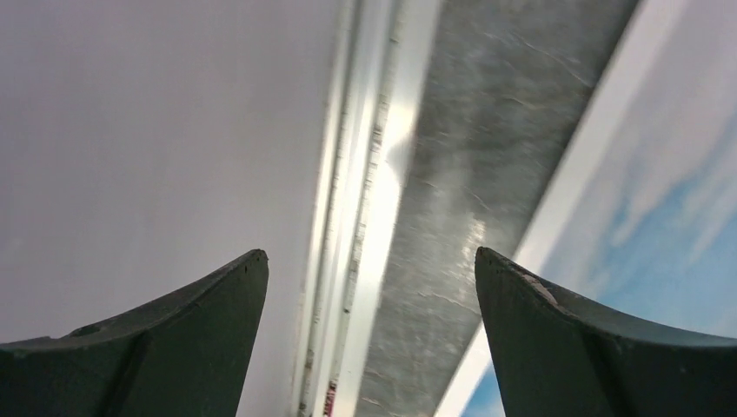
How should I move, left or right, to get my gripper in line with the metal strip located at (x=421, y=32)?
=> right
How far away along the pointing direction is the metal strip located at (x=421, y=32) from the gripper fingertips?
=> 5.0 in
